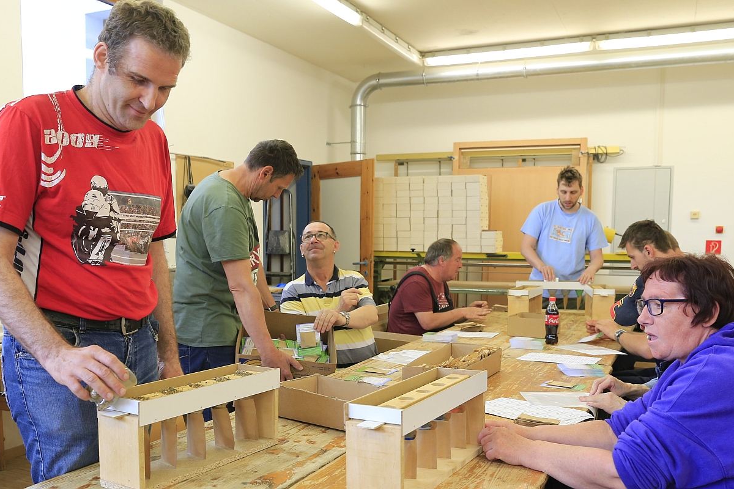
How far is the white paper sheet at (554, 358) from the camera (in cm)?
272.5
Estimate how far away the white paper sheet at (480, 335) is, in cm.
337.7
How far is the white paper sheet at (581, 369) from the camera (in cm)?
247.9
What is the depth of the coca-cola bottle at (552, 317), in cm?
318.8
